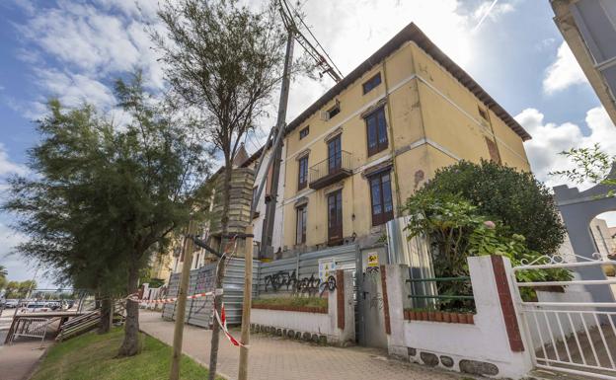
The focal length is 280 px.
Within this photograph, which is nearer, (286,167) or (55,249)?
(55,249)

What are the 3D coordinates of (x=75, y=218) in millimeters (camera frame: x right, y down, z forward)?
(-6072, 748, 7332)

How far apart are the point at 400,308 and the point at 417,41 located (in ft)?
45.5

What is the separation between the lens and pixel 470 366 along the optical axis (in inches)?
173

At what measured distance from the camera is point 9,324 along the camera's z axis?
2066 centimetres

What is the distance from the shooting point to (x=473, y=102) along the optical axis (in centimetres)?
1670

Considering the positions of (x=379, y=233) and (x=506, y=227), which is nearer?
(x=506, y=227)

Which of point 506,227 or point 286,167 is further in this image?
point 286,167

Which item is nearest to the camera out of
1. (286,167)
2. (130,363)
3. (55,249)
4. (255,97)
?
(255,97)

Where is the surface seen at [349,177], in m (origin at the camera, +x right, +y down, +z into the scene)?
(2.26, -0.69, 15.13)

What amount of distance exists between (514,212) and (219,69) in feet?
29.2

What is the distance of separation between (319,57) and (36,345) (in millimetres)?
21291

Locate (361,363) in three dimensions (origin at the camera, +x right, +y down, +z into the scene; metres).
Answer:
(1.03, 3.31, 5.36)

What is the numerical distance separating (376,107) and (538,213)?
8619 millimetres

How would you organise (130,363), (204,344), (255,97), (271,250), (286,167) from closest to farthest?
(255,97)
(130,363)
(204,344)
(271,250)
(286,167)

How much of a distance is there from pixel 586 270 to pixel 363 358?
876 centimetres

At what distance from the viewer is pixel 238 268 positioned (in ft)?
38.0

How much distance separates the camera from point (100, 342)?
977cm

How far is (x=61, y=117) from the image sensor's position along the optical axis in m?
7.66

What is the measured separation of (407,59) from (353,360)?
13.5 m

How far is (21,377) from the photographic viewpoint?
25.8 feet

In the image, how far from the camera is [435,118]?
1306cm

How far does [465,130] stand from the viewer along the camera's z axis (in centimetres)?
1475
